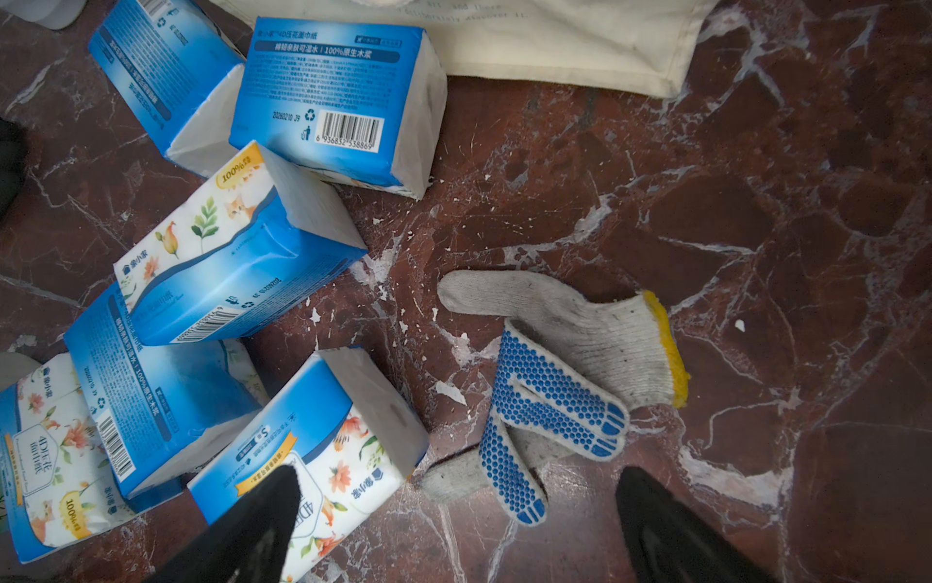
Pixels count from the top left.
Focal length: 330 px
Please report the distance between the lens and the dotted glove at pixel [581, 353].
Approx. 22.7 centimeters.
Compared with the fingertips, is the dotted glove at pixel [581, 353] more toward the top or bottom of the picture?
Top.
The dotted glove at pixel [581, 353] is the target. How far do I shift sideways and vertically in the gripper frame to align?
8.6 centimeters to the right, 4.8 centimeters down.
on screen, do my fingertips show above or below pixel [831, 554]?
Above.
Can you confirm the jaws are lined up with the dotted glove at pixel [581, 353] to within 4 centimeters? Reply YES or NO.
NO.
